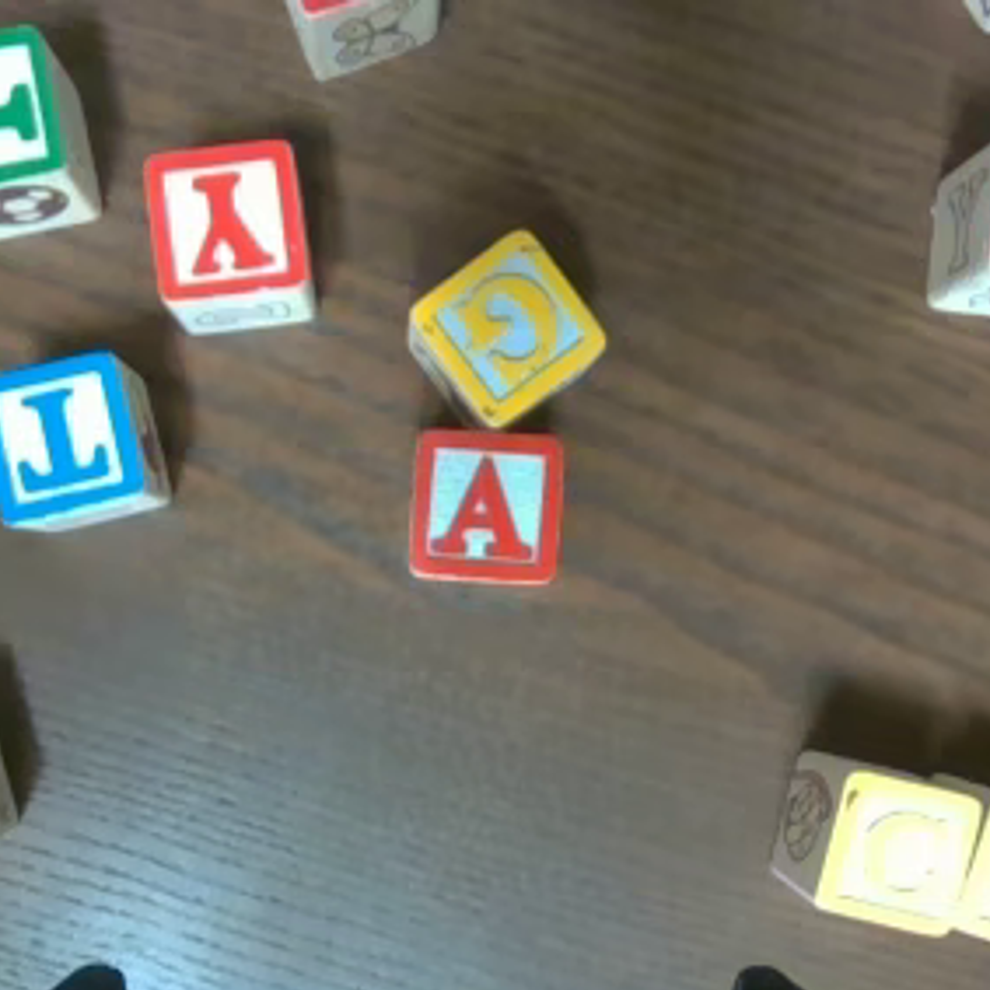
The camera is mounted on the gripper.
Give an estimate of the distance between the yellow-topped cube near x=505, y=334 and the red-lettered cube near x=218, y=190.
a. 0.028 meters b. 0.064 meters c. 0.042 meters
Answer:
b.
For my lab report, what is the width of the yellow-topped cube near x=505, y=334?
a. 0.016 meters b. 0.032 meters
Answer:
b.
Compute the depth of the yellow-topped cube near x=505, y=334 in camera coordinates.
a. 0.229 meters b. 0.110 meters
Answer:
a.
